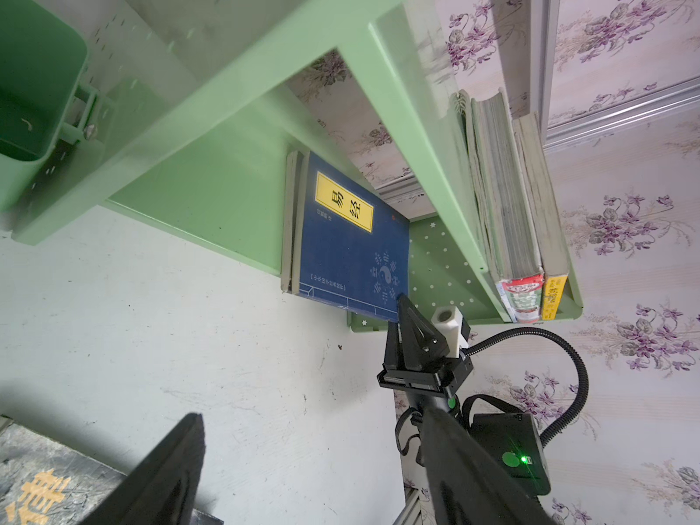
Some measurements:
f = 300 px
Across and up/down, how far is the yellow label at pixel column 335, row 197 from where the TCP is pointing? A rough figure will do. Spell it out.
Two centimetres to the right, then zero centimetres up
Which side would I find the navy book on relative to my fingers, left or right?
Right
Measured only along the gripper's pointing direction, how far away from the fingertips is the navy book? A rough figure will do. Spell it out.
Twenty-two centimetres
